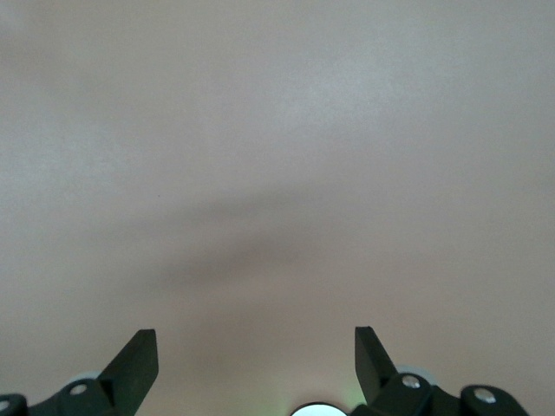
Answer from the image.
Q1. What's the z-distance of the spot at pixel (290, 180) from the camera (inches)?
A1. 23.8

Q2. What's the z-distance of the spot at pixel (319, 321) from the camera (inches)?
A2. 25.9

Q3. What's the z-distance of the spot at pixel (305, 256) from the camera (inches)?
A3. 24.9

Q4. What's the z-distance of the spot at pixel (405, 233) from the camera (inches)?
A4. 24.2

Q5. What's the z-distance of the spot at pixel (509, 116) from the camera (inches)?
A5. 22.4

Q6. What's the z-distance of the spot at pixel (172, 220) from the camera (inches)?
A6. 24.8

